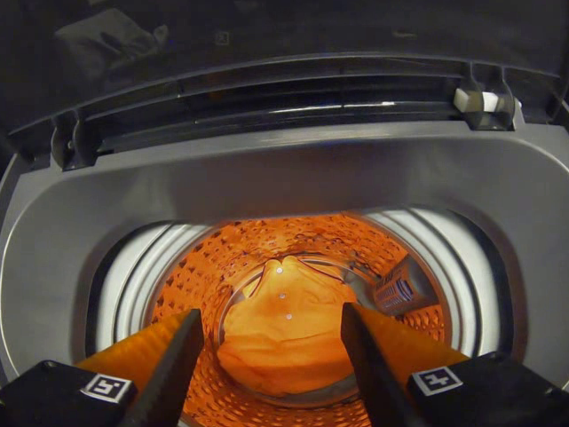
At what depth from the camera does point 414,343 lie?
10.7 cm

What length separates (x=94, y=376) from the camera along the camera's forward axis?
2.69 inches

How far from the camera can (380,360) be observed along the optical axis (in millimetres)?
98

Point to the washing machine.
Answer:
(306, 172)

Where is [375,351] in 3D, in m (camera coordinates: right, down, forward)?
(0.039, 0.067, 0.106)

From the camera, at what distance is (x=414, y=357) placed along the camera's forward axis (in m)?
0.096

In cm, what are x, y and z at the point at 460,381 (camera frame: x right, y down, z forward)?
(5.8, 6.4, 6.6)

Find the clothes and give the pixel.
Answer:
(284,336)

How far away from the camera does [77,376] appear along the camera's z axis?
6.5cm

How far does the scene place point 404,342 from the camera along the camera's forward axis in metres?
0.110

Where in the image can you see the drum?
(217, 273)

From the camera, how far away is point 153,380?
0.082m

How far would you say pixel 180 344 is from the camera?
115 mm
